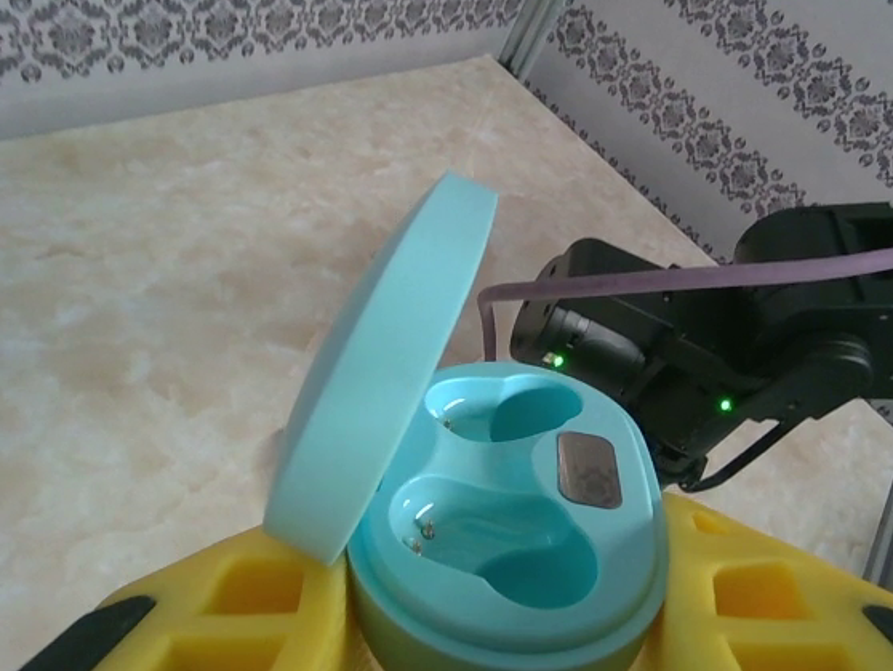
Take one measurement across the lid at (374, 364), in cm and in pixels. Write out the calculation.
Actual span ~ 4.8 cm
Edges: (286, 542), (467, 180)
Span in the image = sqrt((467 - 286)**2 + (542 - 180)**2) = 405 px
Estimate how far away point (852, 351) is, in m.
0.241
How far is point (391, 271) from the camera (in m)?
0.068
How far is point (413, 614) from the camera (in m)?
0.065
